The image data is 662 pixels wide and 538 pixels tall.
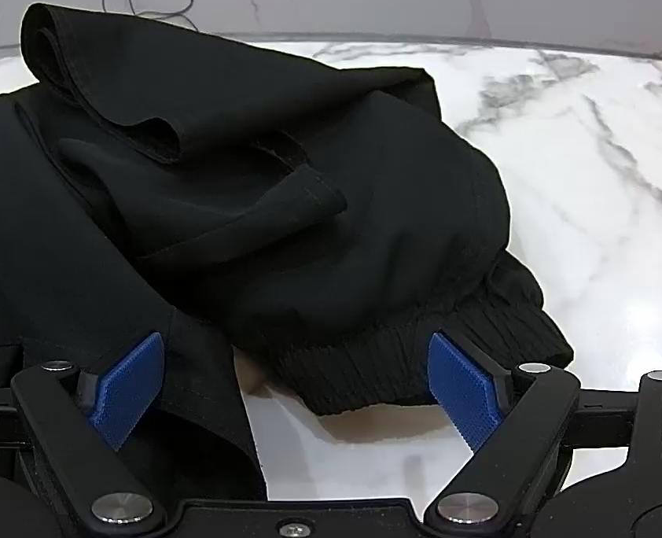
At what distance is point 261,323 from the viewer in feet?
0.628

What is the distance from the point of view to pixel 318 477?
0.192 m

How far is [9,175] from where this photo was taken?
0.183 m

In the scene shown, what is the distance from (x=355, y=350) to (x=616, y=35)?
140.5cm

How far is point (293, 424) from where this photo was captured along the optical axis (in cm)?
20.7

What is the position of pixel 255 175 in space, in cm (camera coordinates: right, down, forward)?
(-2.5, -3.1, 19.2)

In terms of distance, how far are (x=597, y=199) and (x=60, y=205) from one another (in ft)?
0.866

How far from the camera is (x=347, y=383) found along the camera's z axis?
0.201 meters

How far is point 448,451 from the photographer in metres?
0.198

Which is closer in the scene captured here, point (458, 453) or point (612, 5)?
point (458, 453)

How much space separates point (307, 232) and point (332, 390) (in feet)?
0.184

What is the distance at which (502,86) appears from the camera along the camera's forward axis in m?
0.382

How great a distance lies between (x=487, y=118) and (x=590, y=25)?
1160 millimetres

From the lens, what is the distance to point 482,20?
1280mm

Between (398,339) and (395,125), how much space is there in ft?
0.269

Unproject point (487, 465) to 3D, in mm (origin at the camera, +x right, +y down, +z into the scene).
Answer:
(20, 25, 69)

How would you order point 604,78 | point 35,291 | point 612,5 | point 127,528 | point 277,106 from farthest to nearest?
1. point 612,5
2. point 604,78
3. point 277,106
4. point 35,291
5. point 127,528

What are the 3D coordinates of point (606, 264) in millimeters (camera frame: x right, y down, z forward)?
(133, 1, 260)

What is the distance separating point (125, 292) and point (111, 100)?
7.9cm

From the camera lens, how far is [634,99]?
0.374 meters

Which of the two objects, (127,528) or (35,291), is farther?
(35,291)

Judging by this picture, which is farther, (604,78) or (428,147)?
(604,78)

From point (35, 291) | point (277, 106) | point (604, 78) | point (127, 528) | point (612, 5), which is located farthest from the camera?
point (612, 5)
